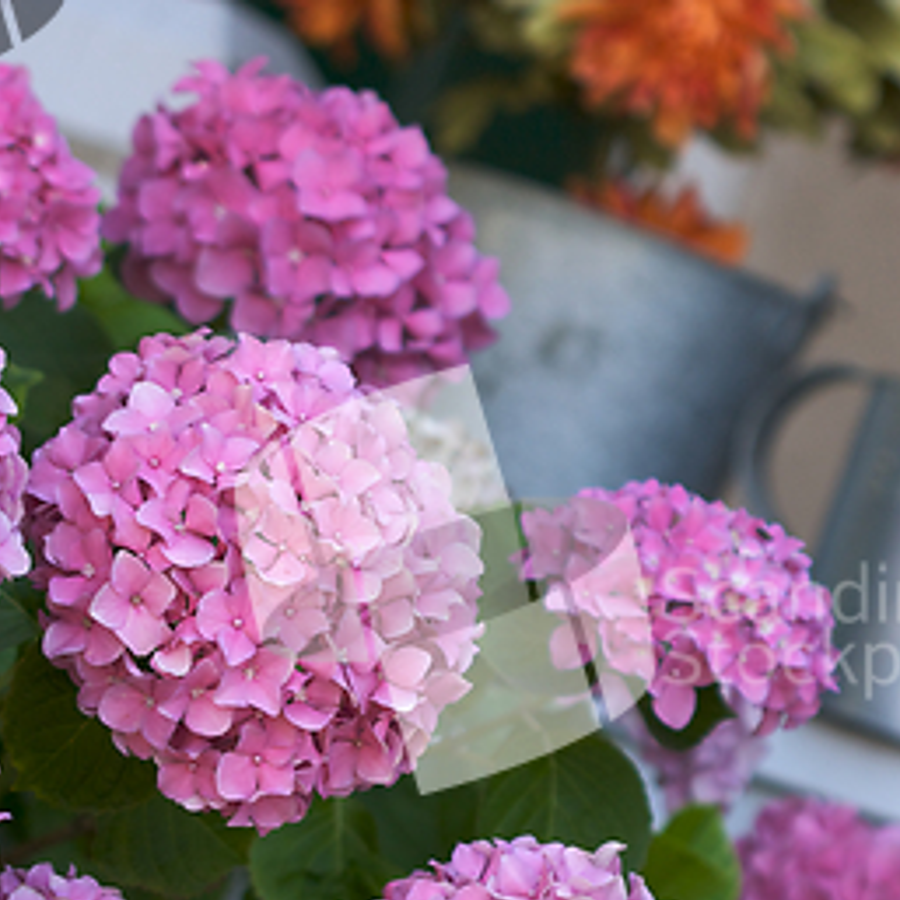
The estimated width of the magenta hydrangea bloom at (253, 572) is 13.8 centimetres.
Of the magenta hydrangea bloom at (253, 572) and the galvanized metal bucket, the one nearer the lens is the magenta hydrangea bloom.
